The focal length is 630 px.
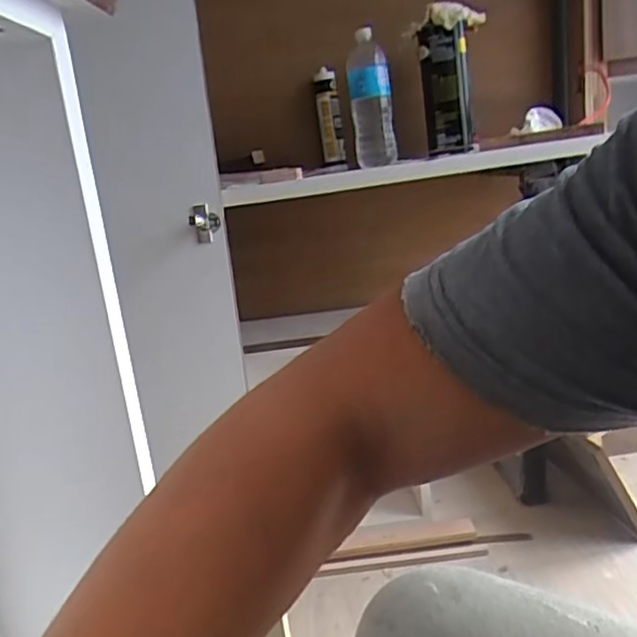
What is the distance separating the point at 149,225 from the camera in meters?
1.41

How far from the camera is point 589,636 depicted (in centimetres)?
40.8

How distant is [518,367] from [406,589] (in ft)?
0.86

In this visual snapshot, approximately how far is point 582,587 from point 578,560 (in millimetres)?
63

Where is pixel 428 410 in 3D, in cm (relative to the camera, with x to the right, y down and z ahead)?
(4.7, 3.9, 26.5)

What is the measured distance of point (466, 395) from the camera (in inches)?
10.26

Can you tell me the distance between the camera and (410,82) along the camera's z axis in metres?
1.29

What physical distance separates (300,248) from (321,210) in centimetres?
10.2

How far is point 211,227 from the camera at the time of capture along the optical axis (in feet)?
3.38

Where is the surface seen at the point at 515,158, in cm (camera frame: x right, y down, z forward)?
(33.8, -27.4, 107.8)

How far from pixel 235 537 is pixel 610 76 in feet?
4.50

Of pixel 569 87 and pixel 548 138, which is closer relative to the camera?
pixel 548 138

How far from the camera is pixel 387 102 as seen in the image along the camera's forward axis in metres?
1.18

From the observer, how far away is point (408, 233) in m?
1.45

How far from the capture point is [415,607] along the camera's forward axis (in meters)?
0.43

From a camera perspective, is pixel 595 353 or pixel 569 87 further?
pixel 569 87

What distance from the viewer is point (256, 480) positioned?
0.26m

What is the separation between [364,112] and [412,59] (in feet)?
0.61

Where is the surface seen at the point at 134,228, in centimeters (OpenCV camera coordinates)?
(-40.8, -19.9, 138.7)

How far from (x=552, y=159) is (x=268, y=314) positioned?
27.72 inches

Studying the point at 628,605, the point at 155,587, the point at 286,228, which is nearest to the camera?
the point at 155,587

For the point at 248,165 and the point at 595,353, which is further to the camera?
the point at 248,165

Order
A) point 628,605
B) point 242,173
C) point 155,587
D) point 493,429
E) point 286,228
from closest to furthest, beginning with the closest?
point 155,587
point 493,429
point 628,605
point 242,173
point 286,228
